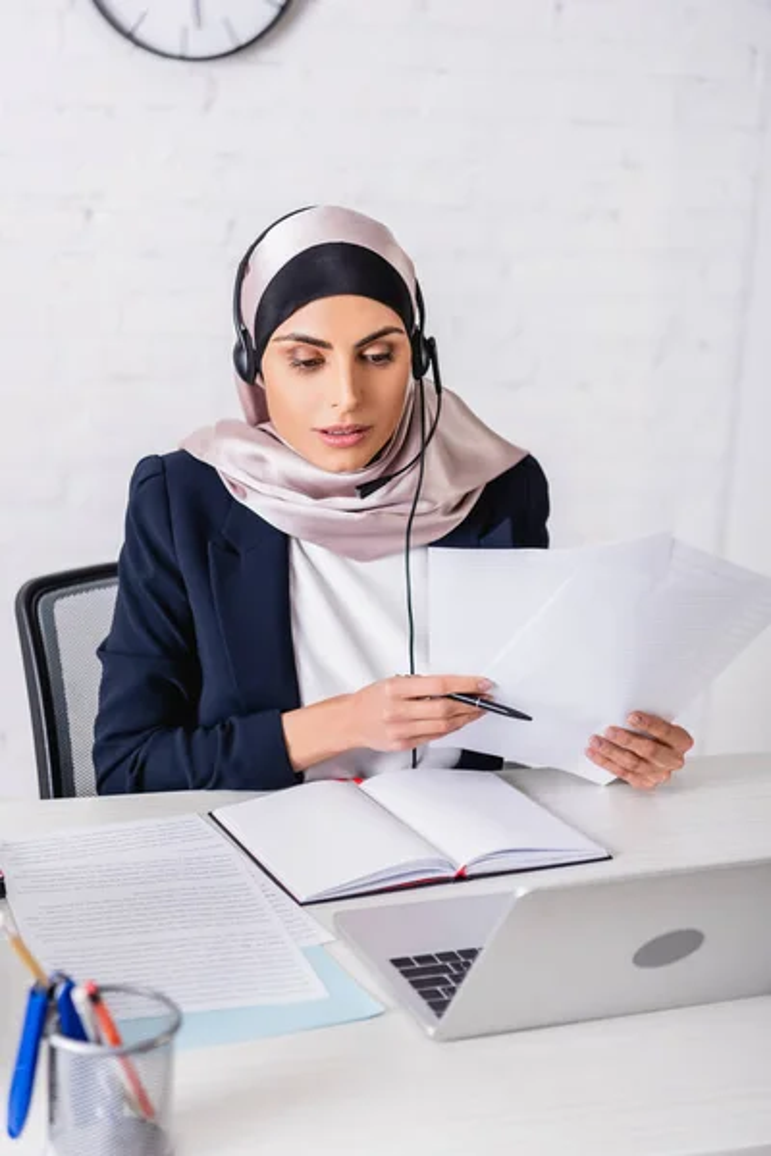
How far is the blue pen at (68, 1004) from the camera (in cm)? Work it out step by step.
Edge pixels: (57, 973), (74, 1041)
Actual size across the view ≈ 3.5 cm
Size in pixels = √((74 − 57)² + (1041 − 973)²) = 70 px
Focal length ≈ 1390 px
Distance from the camera = focal length × actual size ÷ size in pixels = 1390 × 3.5 ÷ 70 = 69.5 cm
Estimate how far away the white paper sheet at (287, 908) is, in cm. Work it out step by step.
Edge pixels: (246, 865), (329, 943)
Actual size across the view ≈ 8.5 cm
Size in pixels = √((329 − 246)² + (943 − 865)²) = 114 px
Distance from the camera = focal length × actual size ÷ size in pixels = 1390 × 8.5 ÷ 114 = 103.6 cm
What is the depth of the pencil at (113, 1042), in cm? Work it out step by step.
Edge pixels: (85, 983), (149, 1119)
Actual size across the view ≈ 7.5 cm
Size in pixels = √((149 − 85)² + (1119 − 983)²) = 150 px
Distance from the camera = focal length × actual size ÷ size in pixels = 1390 × 7.5 ÷ 150 = 69.5 cm
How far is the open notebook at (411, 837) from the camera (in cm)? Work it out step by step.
Edge pixels: (213, 814), (609, 857)
Actual size across the view ≈ 34.0 cm
Size in pixels = √((609 − 213)² + (857 − 814)²) = 398 px
Distance from the camera = focal length × actual size ÷ size in pixels = 1390 × 34.0 ÷ 398 = 118.7 cm
